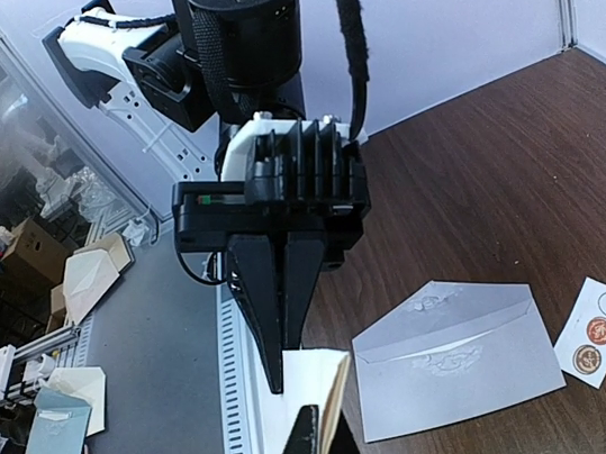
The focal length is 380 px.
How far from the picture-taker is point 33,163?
107.8 cm

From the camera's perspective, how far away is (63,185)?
1155 millimetres

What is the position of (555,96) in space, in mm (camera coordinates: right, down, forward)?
(444, -228, 540)

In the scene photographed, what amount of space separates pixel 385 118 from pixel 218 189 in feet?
1.990

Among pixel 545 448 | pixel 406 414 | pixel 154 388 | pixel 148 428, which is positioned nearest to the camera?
pixel 545 448

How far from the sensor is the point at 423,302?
1.336ft

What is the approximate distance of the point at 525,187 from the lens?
0.467m

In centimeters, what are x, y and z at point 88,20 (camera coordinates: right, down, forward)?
(-22.8, -21.4, 31.7)

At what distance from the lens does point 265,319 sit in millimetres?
171

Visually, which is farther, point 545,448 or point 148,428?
point 148,428

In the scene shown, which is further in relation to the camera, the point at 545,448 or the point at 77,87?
the point at 77,87

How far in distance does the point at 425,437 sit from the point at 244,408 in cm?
22.9

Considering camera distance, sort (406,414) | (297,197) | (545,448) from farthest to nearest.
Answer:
(406,414) > (545,448) > (297,197)

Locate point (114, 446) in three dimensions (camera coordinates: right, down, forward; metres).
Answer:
(-0.300, 0.348, 0.485)

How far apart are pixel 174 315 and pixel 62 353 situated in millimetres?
342

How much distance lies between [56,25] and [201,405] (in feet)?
2.110

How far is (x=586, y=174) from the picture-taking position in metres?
0.428

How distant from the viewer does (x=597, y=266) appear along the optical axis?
35.2cm

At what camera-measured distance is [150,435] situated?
0.475 metres

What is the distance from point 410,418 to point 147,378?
0.412 m

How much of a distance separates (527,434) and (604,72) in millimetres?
643

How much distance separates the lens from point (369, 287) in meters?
0.489

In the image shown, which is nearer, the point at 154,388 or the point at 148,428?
the point at 148,428
